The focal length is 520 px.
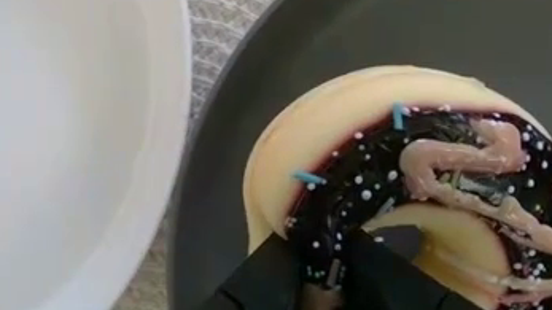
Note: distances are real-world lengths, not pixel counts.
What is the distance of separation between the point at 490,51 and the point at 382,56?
30 millimetres

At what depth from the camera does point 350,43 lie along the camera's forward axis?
0.410 ft

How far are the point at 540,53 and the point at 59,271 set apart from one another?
0.433 ft

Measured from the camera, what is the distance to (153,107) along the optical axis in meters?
0.114

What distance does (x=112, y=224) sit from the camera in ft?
0.372

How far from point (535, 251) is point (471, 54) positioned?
0.185ft

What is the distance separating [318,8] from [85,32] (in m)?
0.056

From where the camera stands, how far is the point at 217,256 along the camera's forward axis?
0.126 m

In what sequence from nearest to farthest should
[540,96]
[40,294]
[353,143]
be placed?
[353,143] < [40,294] < [540,96]

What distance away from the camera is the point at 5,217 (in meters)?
0.123

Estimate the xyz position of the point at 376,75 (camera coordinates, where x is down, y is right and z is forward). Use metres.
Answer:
(-0.015, 0.019, 0.100)

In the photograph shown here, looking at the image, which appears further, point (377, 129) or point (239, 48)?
point (239, 48)

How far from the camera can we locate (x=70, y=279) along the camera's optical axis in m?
0.112

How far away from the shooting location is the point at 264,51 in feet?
0.397

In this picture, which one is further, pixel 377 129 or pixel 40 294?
pixel 40 294

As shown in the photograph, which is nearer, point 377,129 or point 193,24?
point 377,129

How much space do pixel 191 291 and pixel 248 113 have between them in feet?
0.148

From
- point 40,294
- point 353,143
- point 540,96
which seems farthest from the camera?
point 540,96

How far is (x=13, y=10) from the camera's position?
0.410ft

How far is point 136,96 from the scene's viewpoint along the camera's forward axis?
0.116 meters

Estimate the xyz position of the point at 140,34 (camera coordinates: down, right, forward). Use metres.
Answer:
(-0.027, -0.031, 0.116)

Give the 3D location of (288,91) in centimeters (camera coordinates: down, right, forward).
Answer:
(-1.5, 0.3, 12.6)

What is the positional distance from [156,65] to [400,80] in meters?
0.053
